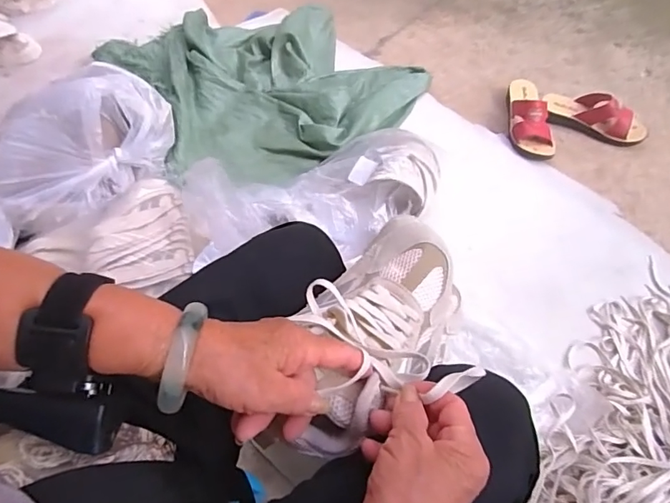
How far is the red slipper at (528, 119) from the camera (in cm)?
105.6
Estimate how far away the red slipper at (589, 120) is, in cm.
105.3
